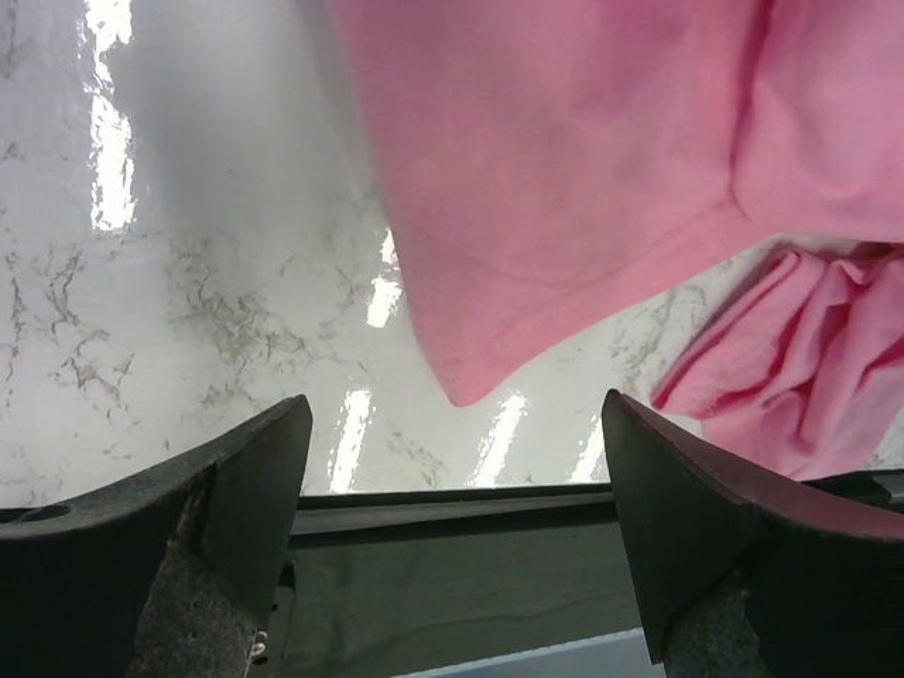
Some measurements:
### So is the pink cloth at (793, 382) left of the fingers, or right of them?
right

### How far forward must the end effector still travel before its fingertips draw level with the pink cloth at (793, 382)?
62 mm

